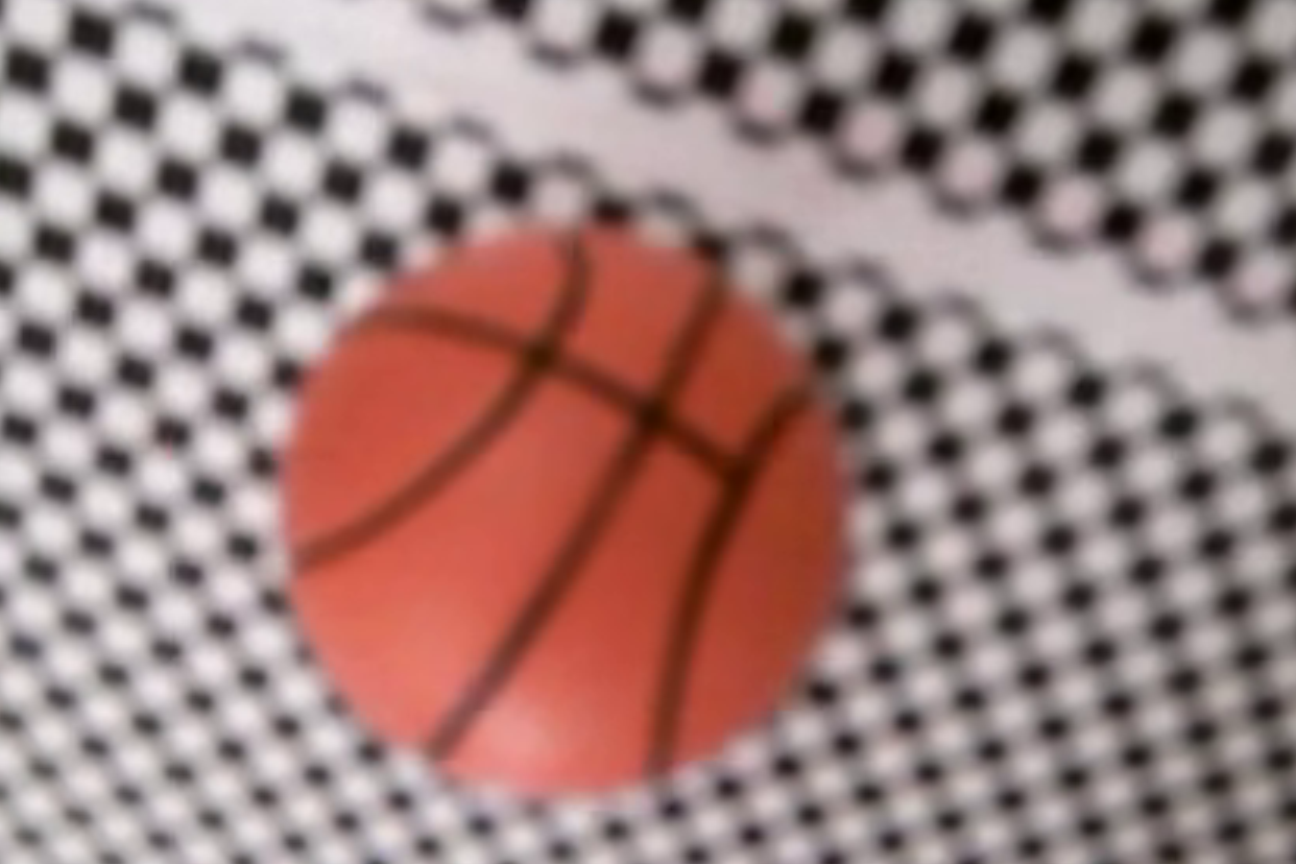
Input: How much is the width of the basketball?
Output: approximately 5.2 cm
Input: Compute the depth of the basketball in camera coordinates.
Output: approximately 8.9 cm
